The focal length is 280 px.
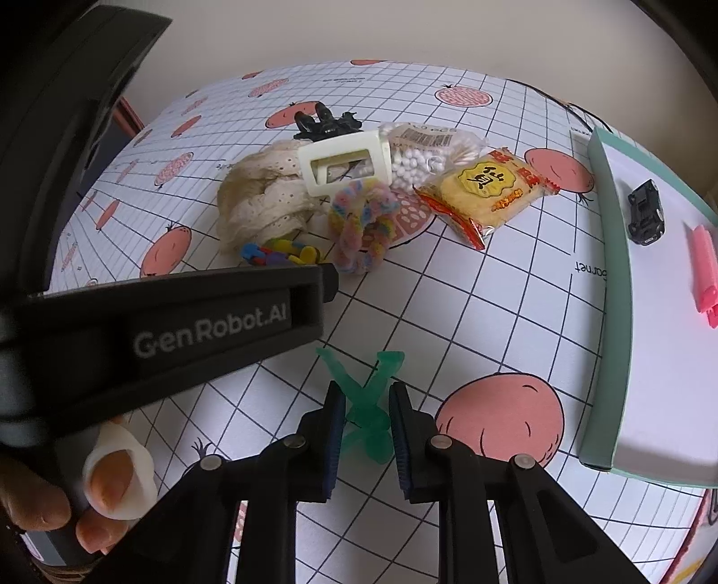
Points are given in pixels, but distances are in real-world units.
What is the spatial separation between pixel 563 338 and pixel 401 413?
10.2cm

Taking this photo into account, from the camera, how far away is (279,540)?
41 mm

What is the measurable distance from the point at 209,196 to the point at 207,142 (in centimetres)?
14.5

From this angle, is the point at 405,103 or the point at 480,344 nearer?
the point at 480,344

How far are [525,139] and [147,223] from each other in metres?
0.403

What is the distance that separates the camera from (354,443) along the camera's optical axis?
4.76 inches

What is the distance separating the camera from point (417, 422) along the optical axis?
0.291 feet

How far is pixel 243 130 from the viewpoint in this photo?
0.855 ft

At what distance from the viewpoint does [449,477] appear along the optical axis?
0.062 m

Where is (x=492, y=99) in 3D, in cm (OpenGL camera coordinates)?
(14.2, 23.5, -21.1)

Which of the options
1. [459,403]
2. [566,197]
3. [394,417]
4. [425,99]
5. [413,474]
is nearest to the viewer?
[413,474]

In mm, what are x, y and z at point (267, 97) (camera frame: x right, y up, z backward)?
(-144, 321, -298)

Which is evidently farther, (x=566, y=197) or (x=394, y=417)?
(x=566, y=197)

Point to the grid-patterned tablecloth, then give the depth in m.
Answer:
(470,323), 0.135 m

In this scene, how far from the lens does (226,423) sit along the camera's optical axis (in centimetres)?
13.9

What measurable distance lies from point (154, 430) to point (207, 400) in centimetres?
5.9

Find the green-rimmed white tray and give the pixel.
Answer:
[619,299]

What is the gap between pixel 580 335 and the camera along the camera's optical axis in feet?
0.388

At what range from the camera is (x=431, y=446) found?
74 millimetres

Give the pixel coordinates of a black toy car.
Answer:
(646, 219)

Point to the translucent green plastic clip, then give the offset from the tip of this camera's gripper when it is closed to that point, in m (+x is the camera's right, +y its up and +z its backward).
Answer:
[366, 399], offset (0.000, -0.003, 0.008)
